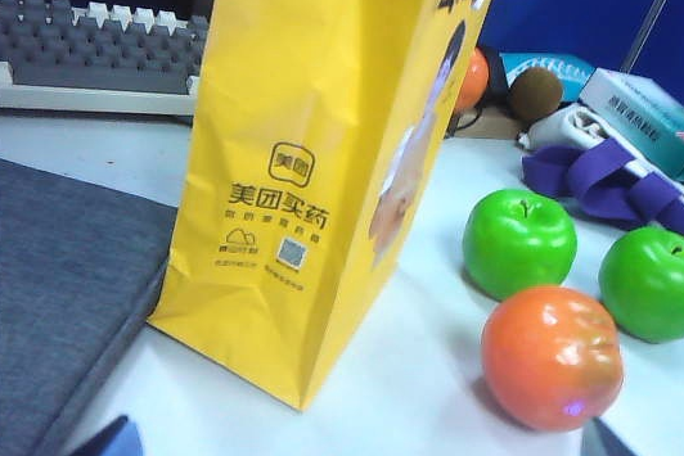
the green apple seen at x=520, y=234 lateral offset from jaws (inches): 3 right
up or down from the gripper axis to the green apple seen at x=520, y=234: down
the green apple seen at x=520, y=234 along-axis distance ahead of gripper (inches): 10
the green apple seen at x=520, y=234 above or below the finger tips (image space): above
